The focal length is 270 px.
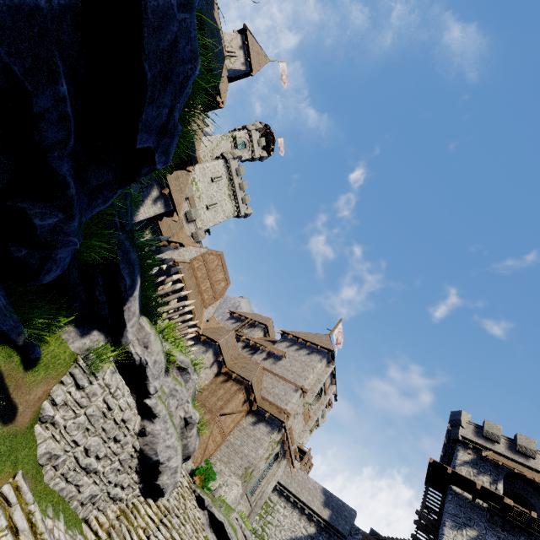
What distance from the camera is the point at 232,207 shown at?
160 ft

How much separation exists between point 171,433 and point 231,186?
4300 centimetres

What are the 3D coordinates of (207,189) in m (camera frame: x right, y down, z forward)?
(-10.09, -13.11, 43.94)

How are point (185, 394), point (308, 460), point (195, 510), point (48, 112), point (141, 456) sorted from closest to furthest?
1. point (48, 112)
2. point (141, 456)
3. point (185, 394)
4. point (195, 510)
5. point (308, 460)

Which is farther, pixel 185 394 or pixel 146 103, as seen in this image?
pixel 185 394

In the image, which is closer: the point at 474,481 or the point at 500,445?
the point at 474,481

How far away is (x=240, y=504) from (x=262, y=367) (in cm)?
1109

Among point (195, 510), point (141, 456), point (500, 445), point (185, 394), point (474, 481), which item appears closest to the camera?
point (141, 456)

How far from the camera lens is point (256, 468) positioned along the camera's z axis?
2052cm

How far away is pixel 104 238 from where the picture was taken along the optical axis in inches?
216

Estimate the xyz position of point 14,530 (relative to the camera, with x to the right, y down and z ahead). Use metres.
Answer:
(-5.04, 5.14, 5.33)

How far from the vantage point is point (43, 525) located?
5809 mm

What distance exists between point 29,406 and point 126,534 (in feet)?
20.7

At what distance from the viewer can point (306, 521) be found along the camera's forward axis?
2955 cm

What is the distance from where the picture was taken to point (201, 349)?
23.2m

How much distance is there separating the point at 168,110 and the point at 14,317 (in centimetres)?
539

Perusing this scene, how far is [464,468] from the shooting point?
25141 millimetres

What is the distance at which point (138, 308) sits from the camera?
26.8 feet

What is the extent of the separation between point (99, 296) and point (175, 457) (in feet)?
25.1

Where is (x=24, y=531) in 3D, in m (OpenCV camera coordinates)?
(-4.91, 5.23, 5.39)

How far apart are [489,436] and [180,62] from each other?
123 feet

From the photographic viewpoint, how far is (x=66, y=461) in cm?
739

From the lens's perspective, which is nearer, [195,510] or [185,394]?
[185,394]
